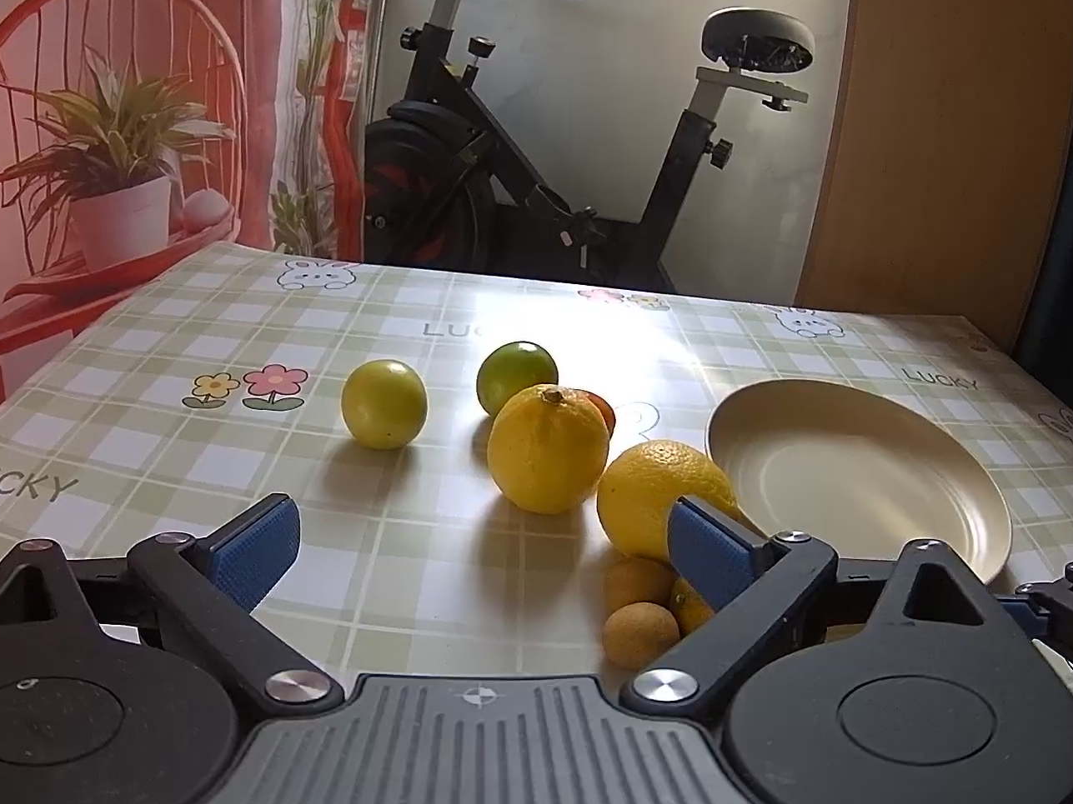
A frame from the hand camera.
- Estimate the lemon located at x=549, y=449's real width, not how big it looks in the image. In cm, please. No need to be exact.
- 5 centimeters.
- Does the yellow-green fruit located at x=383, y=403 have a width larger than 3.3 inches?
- No.
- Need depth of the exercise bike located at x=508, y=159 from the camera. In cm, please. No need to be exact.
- 121 centimeters.
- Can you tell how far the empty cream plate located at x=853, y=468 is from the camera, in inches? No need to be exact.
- 13 inches.
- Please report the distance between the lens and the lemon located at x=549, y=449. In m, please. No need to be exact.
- 0.26 meters.
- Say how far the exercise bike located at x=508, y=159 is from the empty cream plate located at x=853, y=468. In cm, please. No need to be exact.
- 101 centimeters.
